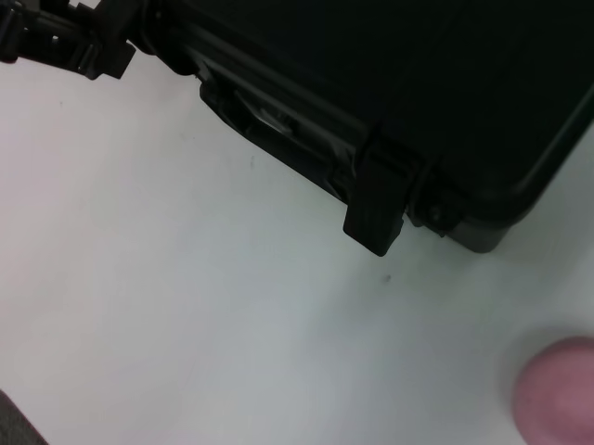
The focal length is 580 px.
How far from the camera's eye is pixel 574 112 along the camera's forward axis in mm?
221

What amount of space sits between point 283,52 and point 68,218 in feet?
0.74

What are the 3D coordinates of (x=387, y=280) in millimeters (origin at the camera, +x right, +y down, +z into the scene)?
(61, 37, 333)

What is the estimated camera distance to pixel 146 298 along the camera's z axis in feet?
1.22

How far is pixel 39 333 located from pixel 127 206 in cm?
10.3

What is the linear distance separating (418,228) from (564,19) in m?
0.14

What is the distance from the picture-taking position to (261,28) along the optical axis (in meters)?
0.25

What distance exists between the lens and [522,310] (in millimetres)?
313

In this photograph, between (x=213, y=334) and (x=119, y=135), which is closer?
(x=213, y=334)

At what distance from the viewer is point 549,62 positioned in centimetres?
22.5

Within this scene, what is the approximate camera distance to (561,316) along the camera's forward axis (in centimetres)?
30.7

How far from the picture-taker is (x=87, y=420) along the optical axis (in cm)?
36.6

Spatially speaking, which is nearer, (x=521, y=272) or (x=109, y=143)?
(x=521, y=272)

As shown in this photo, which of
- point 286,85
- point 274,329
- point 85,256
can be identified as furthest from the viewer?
point 85,256

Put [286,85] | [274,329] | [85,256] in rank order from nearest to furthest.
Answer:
[286,85] → [274,329] → [85,256]

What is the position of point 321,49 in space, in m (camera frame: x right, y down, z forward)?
(0.017, -0.070, 0.243)

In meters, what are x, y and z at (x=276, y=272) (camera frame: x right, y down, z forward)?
(-0.004, 0.034, 0.351)

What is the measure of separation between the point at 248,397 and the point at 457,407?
11.7 cm

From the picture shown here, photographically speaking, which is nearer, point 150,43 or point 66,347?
point 150,43

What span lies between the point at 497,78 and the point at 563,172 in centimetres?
12.1

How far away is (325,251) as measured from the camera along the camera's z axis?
0.35 m

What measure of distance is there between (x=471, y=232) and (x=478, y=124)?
7.1 centimetres

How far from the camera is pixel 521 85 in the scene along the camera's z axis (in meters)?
0.23
